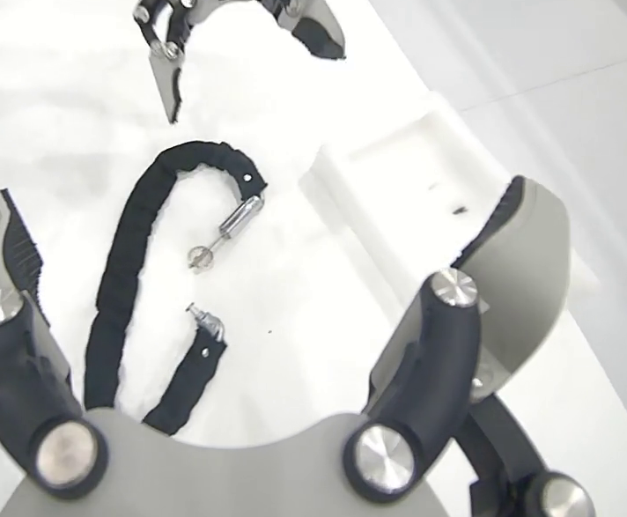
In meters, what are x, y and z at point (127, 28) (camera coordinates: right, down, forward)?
(-0.242, -0.293, 0.471)

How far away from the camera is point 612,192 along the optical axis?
1.308 meters

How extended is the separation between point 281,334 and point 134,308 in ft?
0.466

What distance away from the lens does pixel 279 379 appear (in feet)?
1.340

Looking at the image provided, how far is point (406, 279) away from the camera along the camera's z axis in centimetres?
42.7

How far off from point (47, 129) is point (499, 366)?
0.503 m

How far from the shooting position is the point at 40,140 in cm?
41.8

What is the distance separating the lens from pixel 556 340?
46.2 centimetres

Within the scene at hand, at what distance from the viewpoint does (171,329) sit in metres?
0.401

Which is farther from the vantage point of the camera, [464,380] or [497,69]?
[497,69]

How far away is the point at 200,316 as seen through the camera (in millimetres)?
395

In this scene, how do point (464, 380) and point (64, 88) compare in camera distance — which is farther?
point (64, 88)

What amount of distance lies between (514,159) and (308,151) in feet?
3.286

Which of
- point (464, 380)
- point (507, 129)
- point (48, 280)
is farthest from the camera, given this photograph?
point (507, 129)

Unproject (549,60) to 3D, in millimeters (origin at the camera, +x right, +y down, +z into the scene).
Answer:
(802, -658, 1411)

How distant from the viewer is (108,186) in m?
0.420

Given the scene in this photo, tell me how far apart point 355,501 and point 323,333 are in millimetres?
367

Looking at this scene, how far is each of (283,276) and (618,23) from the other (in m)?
1.856

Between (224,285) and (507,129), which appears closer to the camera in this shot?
(224,285)

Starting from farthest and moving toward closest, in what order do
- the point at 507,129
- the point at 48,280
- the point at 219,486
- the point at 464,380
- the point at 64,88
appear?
the point at 507,129 → the point at 64,88 → the point at 48,280 → the point at 464,380 → the point at 219,486

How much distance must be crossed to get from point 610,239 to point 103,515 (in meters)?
1.475

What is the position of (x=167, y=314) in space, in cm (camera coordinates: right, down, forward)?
(-14.1, 5.7, 40.3)

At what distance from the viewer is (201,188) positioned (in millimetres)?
440
